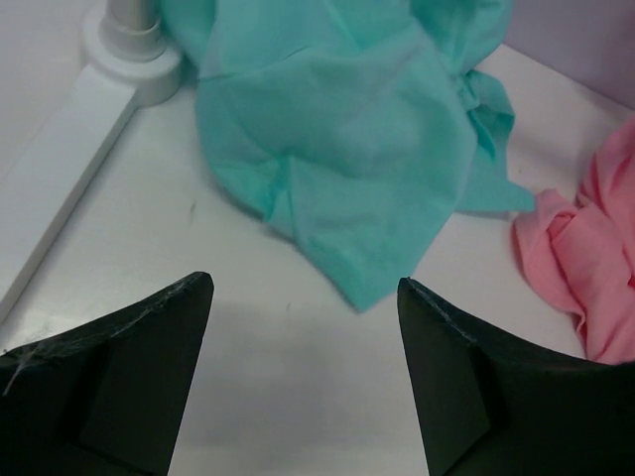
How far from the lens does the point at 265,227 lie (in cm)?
26.0

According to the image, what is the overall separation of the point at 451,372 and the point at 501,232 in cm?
28.6

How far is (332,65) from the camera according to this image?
17.4cm

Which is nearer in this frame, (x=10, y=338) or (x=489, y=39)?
(x=10, y=338)

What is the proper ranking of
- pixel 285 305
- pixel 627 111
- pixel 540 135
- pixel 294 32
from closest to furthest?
pixel 294 32 → pixel 285 305 → pixel 540 135 → pixel 627 111

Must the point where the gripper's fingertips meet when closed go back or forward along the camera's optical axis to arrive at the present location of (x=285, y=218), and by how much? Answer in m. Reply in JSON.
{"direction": "forward", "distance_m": 0.090}

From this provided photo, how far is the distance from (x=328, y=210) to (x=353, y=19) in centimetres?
10.4

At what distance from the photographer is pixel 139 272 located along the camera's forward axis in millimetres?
224

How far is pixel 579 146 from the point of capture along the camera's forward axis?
0.413 metres

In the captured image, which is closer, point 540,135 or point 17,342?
point 17,342

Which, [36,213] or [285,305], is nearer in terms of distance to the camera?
[36,213]

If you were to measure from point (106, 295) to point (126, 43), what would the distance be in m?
0.141

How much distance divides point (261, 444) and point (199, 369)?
2.23 inches

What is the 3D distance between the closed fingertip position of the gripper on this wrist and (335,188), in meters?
0.101

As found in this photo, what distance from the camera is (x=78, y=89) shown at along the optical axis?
0.715 feet

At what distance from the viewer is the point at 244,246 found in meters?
0.251

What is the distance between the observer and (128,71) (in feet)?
0.730

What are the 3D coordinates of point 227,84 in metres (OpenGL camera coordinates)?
(-0.042, 0.073, -0.180)

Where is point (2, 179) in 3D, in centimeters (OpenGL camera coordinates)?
(-15.8, 3.1, -19.4)

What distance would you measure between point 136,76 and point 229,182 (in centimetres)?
8.1

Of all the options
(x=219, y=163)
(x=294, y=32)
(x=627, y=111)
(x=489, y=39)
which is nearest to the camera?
(x=294, y=32)

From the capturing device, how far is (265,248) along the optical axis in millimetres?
256

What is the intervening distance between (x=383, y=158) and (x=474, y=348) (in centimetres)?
16.4

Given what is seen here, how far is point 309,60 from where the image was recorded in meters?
0.172

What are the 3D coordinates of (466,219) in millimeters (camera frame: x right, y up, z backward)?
(126, 19, -328)

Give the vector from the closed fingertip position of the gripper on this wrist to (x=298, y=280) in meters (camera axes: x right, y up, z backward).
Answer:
(-0.007, -0.009, -0.109)

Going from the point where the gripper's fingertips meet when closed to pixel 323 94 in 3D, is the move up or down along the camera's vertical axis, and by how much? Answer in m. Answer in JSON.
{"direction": "up", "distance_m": 0.087}
